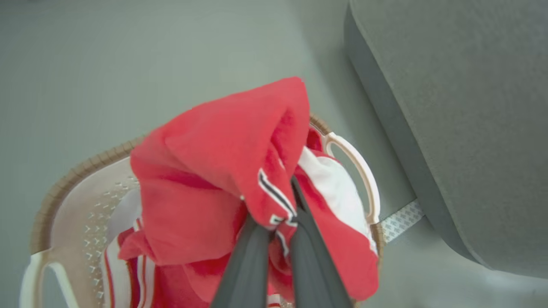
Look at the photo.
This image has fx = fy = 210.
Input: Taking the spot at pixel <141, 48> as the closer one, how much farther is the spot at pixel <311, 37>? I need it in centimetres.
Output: The depth gap between the spot at pixel <141, 48> and the farther spot at pixel <311, 37> is 11.6 cm.
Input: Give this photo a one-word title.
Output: Laundry
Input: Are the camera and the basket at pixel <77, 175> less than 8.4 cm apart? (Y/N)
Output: N
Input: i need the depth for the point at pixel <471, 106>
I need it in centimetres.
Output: In camera coordinates, the point at pixel <471, 106> has a depth of 25.3 cm.
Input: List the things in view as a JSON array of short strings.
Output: ["red fabric with black and white trim", "red and white striped fabric", "basket with white handles", "dark gripper fingers", "grey rounded-corner object", "pale floor"]
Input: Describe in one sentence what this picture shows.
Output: A dark two-fingered gripper is holding a piece of red fabric with black and white trim over a light-coloured basket with white handles, beside a grey object on a pale surface.
